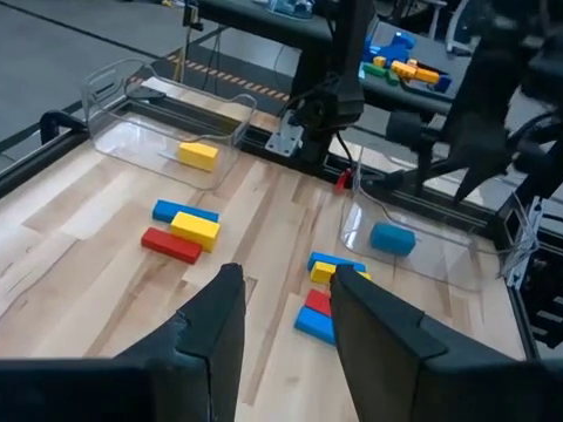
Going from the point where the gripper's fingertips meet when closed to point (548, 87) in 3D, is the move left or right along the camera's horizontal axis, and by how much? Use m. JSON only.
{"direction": "right", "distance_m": 0.261}

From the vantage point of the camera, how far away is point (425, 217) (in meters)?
0.70

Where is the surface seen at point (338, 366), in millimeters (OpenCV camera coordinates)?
(64, 176, 432)

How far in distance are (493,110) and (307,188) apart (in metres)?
0.31

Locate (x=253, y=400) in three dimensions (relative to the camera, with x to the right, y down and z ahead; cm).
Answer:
(-2.8, 19.0, 37.7)

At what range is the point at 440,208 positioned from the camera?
0.71 m

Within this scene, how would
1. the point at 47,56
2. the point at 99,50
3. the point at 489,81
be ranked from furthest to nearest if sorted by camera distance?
the point at 99,50 > the point at 47,56 > the point at 489,81

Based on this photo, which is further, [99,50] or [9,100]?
[99,50]

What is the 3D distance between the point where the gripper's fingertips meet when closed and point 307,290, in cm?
40.5

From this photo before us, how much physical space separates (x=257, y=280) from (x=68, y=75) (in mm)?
2688

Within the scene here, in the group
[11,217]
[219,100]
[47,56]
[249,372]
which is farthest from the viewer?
[47,56]

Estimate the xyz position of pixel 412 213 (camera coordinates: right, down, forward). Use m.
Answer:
(0.234, 0.005, 0.702)

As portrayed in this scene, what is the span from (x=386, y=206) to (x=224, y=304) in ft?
2.14

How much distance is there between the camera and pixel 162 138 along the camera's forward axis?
679 mm

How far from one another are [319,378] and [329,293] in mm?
121

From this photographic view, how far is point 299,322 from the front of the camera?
17.66 inches

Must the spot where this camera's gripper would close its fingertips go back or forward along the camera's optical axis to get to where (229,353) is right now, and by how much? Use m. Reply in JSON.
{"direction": "back", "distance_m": 0.036}

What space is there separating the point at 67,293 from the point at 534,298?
0.79m

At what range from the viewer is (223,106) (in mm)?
812

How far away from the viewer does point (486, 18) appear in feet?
1.36

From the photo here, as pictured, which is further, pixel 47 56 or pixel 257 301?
pixel 47 56

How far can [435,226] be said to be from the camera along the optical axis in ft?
2.27

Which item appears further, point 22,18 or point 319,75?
point 22,18

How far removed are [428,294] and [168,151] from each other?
0.47m

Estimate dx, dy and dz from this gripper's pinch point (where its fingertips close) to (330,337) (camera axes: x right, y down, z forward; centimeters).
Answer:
(5.4, 12.6, 33.4)

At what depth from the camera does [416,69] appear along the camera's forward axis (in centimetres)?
107.7

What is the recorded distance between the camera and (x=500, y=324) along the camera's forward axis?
0.55 m
